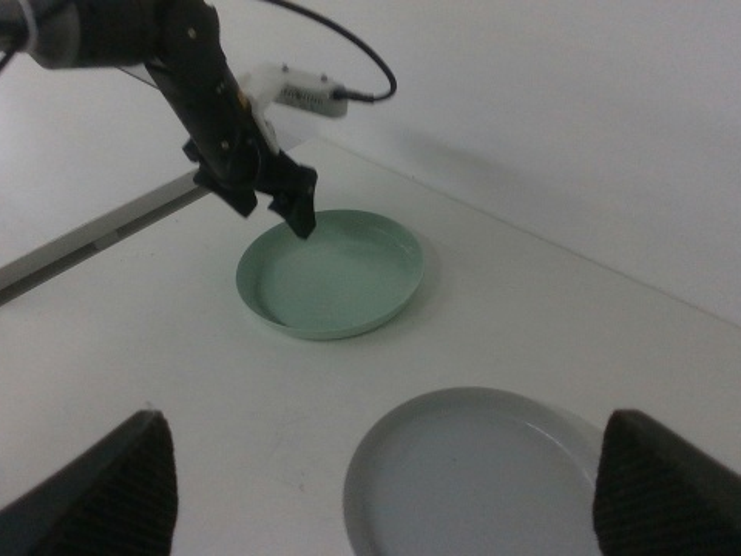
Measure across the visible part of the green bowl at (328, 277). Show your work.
True span ≈ 17.7 cm
Edges: (246, 303), (421, 247)
Span in pixels = √((421 − 246)² + (303 − 247)²) = 184 px
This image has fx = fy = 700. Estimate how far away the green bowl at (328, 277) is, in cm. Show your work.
Depth = focal length × true span ÷ span in pixels = 700 × 17.7 ÷ 184 = 67.3 cm
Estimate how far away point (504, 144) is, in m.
0.689
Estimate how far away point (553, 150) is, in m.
0.650
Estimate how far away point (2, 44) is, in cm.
40.7
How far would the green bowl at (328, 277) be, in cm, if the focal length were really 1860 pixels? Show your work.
Depth = focal length × true span ÷ span in pixels = 1860 × 17.7 ÷ 184 = 178.9 cm
